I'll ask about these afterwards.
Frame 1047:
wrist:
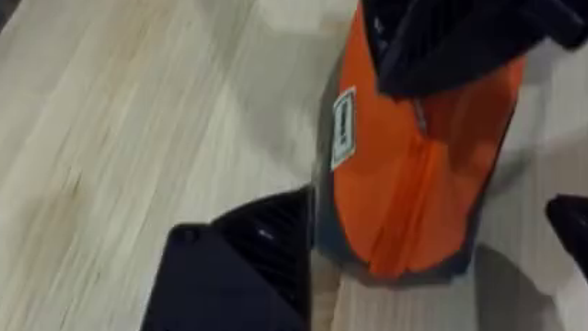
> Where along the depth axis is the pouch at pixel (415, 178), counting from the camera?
20.8 cm
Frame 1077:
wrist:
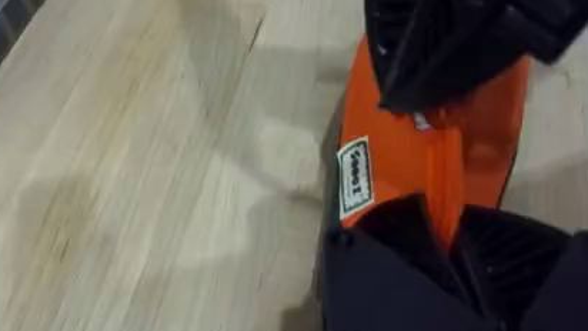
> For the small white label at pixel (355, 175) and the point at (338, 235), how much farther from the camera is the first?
5.4 cm
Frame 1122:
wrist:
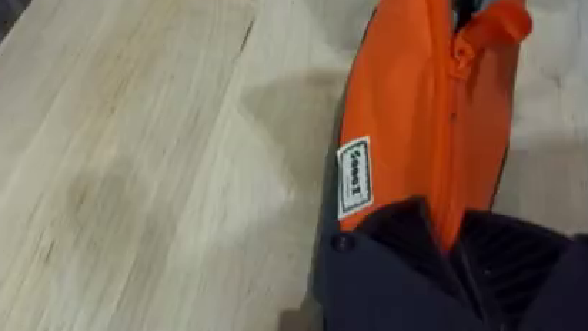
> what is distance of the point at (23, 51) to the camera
32.2 cm
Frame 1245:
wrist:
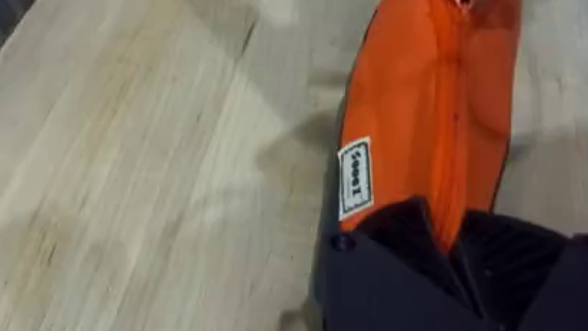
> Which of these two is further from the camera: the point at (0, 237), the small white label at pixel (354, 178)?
the point at (0, 237)
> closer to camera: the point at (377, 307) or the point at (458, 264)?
the point at (377, 307)
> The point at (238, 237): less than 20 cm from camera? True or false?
false
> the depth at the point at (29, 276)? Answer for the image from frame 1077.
25.9 cm
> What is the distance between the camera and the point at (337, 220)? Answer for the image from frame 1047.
25.8 cm
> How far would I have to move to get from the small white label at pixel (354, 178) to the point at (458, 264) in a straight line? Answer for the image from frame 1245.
6.0 cm
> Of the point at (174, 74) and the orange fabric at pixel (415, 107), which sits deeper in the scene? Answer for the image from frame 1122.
the point at (174, 74)
